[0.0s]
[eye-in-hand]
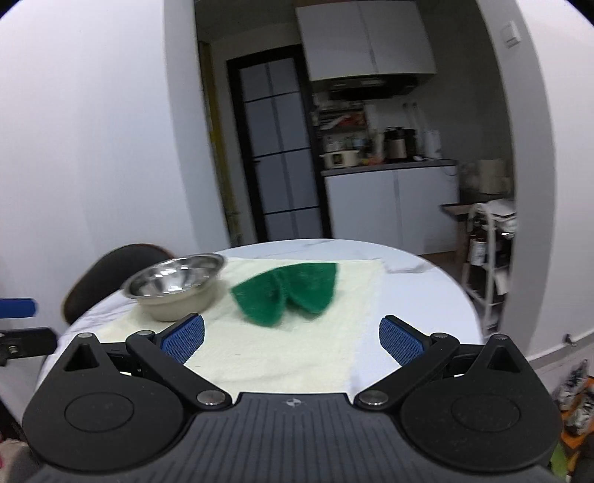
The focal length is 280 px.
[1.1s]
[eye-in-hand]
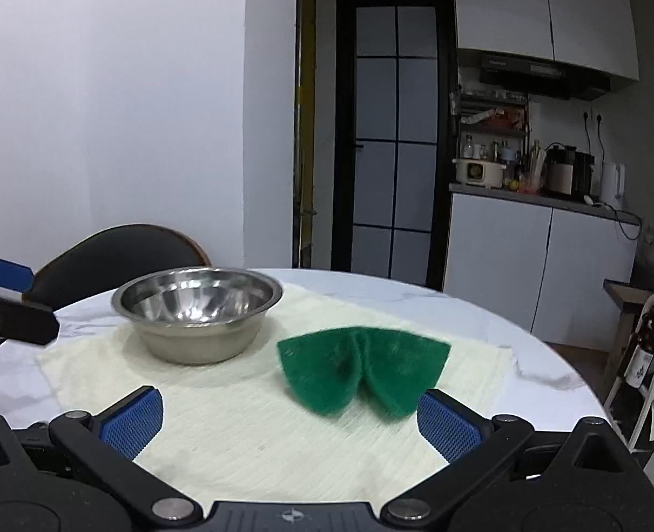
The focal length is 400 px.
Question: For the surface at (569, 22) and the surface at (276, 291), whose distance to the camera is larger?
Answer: the surface at (569, 22)

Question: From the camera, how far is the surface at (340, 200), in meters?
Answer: 2.53 meters

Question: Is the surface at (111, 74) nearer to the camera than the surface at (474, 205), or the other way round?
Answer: the surface at (111, 74)

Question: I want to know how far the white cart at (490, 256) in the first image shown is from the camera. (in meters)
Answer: 0.93 meters

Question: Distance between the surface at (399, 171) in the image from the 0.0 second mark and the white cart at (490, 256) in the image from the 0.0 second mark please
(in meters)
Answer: 1.03 meters

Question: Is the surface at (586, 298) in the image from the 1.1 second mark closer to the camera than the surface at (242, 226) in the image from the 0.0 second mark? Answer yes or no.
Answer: yes

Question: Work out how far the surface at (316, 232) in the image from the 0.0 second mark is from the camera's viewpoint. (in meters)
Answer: 2.61 meters

